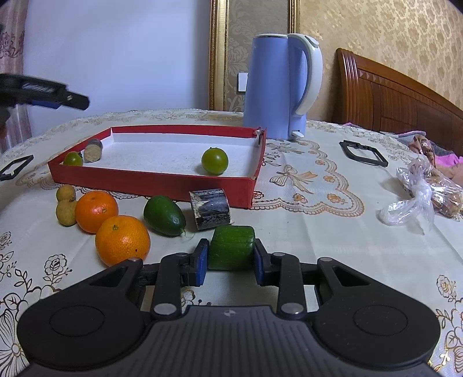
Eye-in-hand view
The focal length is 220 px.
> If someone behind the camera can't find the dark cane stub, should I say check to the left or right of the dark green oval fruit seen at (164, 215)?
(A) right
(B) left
(B) left
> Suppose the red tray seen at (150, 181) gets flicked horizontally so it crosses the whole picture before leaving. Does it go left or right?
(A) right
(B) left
(A) right
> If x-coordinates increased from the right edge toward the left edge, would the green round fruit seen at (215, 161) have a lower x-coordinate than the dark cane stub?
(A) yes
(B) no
(A) yes
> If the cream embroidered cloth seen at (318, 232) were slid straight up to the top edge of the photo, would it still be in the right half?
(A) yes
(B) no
(A) yes
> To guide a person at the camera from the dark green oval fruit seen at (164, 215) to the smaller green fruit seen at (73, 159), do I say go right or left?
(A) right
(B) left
(B) left
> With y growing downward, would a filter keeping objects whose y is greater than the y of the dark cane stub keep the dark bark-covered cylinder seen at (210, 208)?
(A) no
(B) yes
(B) yes
